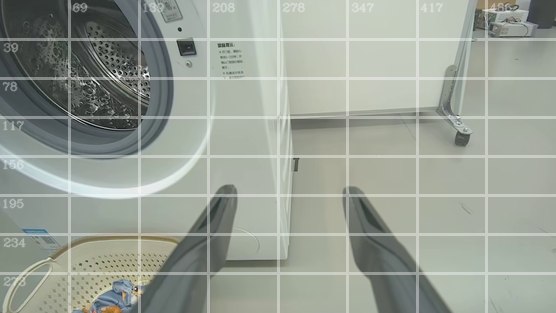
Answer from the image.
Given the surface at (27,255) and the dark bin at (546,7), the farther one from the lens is the dark bin at (546,7).
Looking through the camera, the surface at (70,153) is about 17.7 in away.
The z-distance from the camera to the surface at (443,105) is 38.4 in.
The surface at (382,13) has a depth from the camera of 32.9 in.
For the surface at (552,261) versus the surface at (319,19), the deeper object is the surface at (319,19).
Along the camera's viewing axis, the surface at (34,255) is 28.7 in out.
